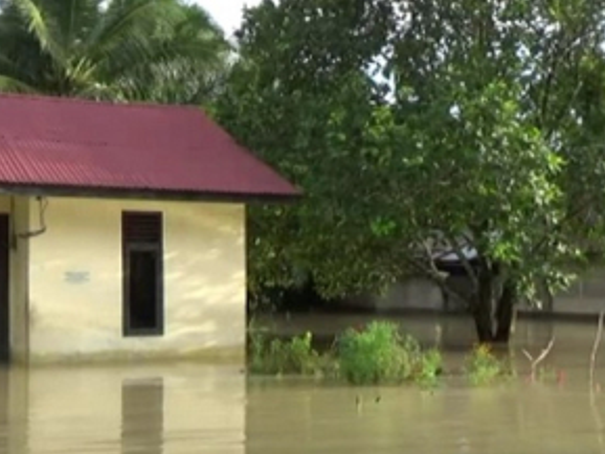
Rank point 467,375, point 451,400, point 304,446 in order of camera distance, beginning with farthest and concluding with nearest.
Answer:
point 467,375
point 451,400
point 304,446

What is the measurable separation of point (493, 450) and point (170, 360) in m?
9.99

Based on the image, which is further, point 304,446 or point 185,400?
point 185,400

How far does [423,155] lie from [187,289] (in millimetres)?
4426

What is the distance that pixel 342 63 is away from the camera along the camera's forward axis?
21.8 meters

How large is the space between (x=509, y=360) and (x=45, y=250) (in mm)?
7220

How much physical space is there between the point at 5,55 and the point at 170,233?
9952 mm

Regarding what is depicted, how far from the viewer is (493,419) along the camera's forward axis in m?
12.4

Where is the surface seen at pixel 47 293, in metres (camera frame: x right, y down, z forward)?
(-3.83, 1.01, 19.35)

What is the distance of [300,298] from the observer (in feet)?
137

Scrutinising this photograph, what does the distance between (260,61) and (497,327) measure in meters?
6.39

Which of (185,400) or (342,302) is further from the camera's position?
(342,302)

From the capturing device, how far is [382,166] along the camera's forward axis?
19167mm

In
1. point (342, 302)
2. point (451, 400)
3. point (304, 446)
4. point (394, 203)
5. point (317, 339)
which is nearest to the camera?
point (304, 446)

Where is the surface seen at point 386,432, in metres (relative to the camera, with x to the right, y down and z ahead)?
(0.75, 1.85, 11.53)

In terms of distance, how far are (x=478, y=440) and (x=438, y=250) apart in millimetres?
11780

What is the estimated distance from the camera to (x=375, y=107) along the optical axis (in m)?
20.0

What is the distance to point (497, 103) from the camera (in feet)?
61.3

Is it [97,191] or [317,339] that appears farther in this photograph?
[317,339]

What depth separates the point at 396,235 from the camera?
2045cm

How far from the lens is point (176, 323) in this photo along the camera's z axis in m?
20.2

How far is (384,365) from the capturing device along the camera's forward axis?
15650 millimetres

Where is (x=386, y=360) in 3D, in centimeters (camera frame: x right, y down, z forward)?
(102, 164, 1567)
